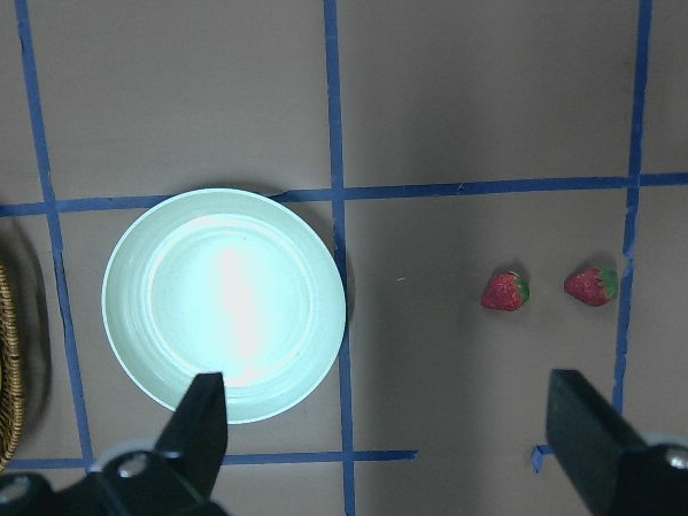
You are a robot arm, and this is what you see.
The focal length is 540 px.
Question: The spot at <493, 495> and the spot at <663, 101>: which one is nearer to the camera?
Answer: The spot at <663, 101>.

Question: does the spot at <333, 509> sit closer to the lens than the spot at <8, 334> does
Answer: No.

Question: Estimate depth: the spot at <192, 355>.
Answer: About 460 mm.

